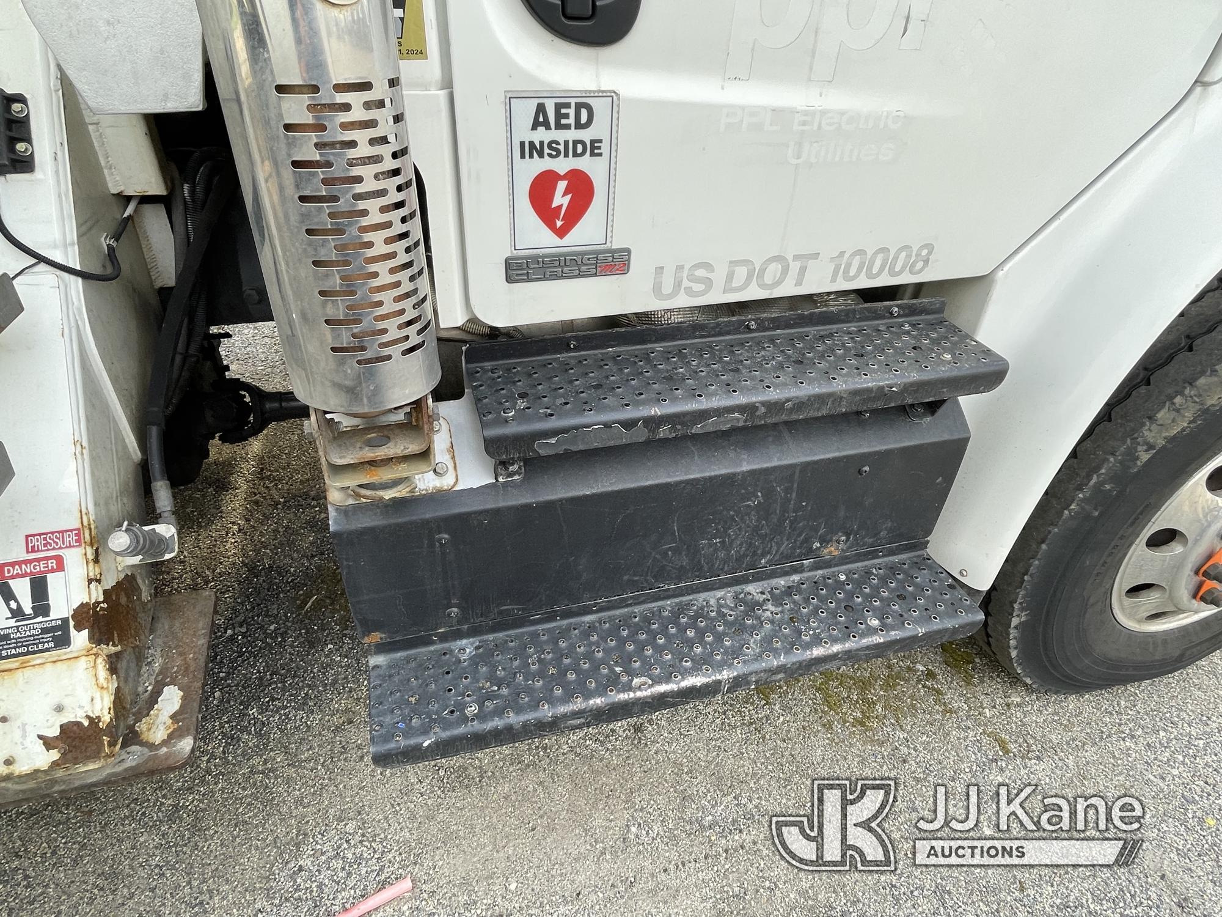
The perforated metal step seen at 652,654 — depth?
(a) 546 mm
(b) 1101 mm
b

